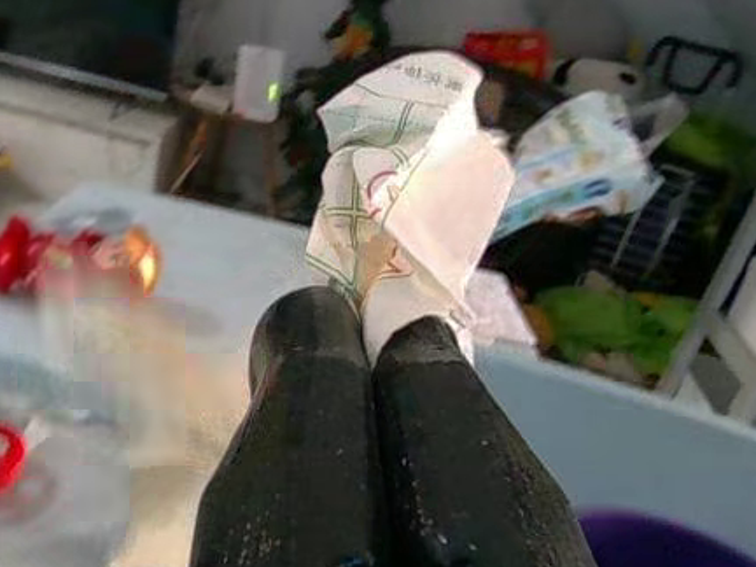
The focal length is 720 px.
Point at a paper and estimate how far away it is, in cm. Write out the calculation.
Pixel: (415, 182)
Edge pixels: (322, 198), (499, 214)
Size in pixels = sqrt((499 - 322)**2 + (214 - 198)**2) = 178 px
True size ~ 2.7 cm
Distance from the camera = focal length * true size / size in pixels = 720 * 2.7 / 178 = 10.9 cm
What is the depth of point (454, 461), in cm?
6.1
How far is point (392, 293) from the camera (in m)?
0.094
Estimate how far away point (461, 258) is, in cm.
9.9
